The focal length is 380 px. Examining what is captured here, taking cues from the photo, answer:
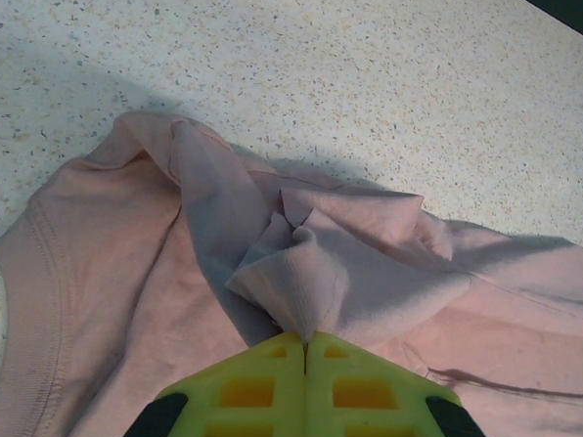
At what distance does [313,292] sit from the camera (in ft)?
0.320

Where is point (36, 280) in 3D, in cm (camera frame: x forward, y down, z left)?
(19.9, 3.2, 13.2)

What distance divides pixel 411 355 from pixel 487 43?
365 mm

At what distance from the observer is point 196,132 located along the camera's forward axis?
20.7 centimetres

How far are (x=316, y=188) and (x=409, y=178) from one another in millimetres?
100

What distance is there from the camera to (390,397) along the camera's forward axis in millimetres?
67

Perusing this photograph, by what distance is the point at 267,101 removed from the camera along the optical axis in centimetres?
29.1

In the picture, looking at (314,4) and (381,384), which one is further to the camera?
(314,4)

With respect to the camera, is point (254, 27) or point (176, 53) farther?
point (254, 27)

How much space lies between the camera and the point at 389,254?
0.263 meters

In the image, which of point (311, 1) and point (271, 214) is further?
point (311, 1)

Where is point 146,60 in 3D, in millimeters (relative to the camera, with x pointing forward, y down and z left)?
(261, -109, 100)

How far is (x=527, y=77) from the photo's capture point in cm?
44.2

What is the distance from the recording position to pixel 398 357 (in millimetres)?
267

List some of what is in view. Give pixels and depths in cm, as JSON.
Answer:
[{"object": "t-shirt", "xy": [300, 275], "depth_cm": 9.9}]

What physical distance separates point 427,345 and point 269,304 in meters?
0.226

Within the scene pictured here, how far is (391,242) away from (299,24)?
20.3cm

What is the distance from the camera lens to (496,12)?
452 mm
